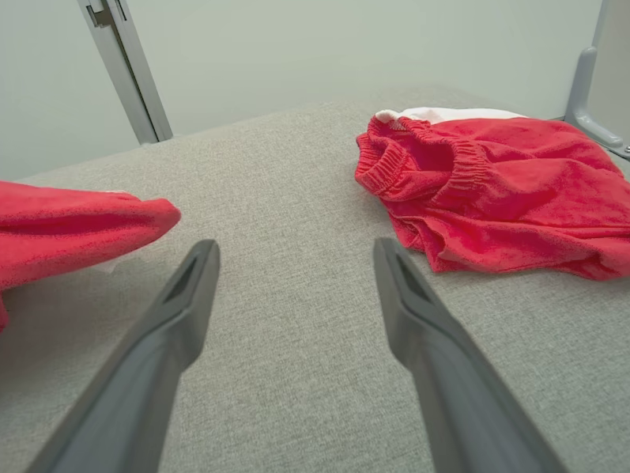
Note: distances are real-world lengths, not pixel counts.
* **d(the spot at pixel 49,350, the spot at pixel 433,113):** 31.5 centimeters
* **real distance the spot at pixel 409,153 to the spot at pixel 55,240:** 21.8 centimeters
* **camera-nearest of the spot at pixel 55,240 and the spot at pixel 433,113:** the spot at pixel 55,240
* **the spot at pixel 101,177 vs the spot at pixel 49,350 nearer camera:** the spot at pixel 49,350
